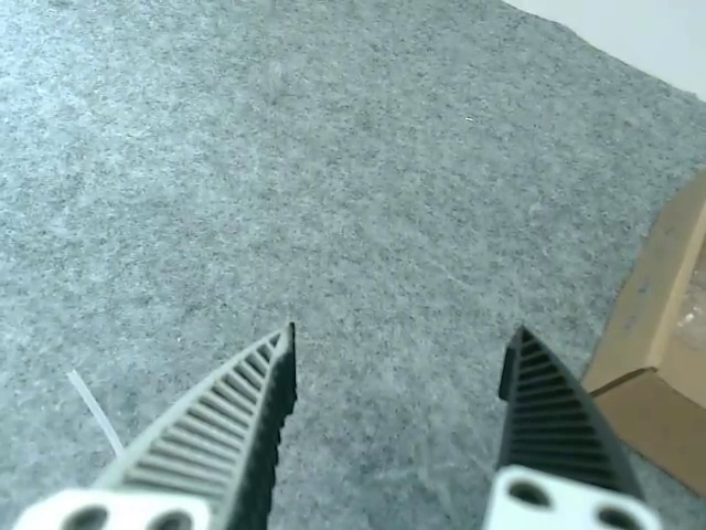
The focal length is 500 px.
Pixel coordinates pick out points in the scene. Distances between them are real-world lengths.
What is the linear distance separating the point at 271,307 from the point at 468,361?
85 millimetres

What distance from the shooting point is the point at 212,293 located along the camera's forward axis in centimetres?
20.6

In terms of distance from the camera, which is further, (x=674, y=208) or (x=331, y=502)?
(x=674, y=208)

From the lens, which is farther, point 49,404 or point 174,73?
point 174,73

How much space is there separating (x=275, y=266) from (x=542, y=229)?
0.430 ft

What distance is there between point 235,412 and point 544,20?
334mm

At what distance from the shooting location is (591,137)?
0.28m

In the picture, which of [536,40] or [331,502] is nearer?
[331,502]

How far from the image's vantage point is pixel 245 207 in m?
0.23

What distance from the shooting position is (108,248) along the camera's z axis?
8.21 inches

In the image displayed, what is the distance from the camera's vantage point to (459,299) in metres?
0.22

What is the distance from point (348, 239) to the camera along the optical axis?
0.743 ft

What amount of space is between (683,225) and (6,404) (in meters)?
0.28

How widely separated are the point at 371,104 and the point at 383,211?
0.222 feet

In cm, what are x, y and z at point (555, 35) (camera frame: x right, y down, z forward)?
(13.1, -15.0, 32.0)

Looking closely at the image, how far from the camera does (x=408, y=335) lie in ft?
0.69

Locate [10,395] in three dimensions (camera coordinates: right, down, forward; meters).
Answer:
(-0.123, 0.045, 0.179)

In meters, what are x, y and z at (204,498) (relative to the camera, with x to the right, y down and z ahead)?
(-0.023, 0.036, 0.078)

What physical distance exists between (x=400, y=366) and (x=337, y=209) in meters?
0.08

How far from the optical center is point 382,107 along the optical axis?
0.27 m

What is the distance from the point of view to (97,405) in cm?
18.1
